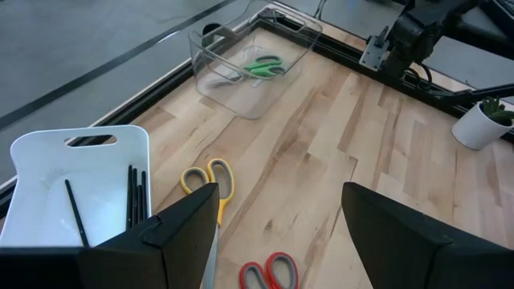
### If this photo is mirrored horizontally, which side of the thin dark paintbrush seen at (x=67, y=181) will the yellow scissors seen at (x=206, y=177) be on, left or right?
left

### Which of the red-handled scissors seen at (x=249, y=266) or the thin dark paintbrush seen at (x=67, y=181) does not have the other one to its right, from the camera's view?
the red-handled scissors

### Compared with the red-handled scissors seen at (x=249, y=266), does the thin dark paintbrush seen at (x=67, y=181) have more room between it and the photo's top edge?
no

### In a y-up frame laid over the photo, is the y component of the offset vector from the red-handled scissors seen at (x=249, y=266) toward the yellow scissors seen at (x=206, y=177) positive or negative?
positive

